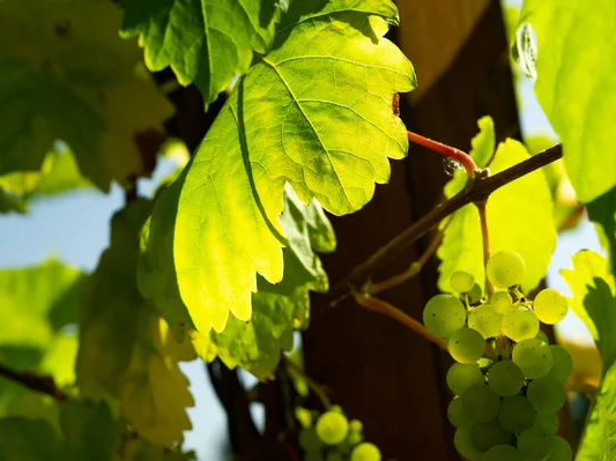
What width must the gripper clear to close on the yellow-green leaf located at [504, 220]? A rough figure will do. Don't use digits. five centimetres
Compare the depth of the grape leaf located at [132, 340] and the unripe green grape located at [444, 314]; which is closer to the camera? the unripe green grape
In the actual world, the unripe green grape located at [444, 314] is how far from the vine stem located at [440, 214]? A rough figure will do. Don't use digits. three centimetres
